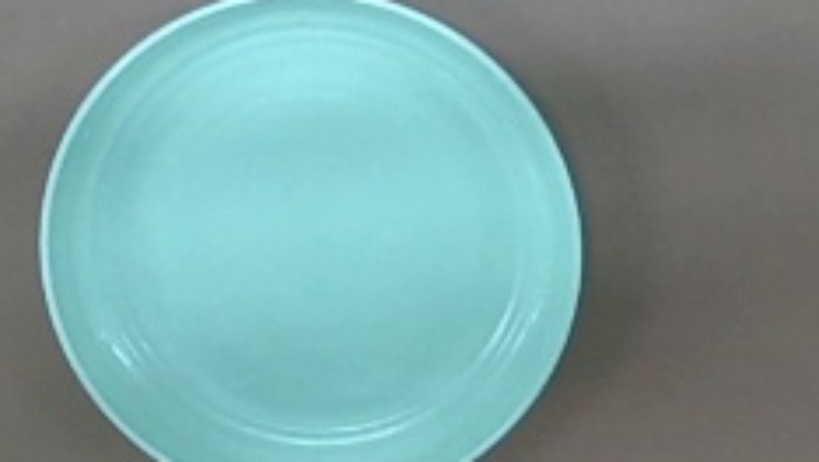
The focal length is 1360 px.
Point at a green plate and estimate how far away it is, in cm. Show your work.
Pixel: (313, 225)
Edge pixels: (43, 248), (579, 248)
Size in pixels = 579 - 43 = 536 px
Actual size: about 19.7 cm
Distance = focal length * actual size / size in pixels = 1360 * 19.7 / 536 = 50.0 cm
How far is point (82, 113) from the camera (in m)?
0.48
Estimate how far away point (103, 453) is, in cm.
53.9
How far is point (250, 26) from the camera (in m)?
0.49
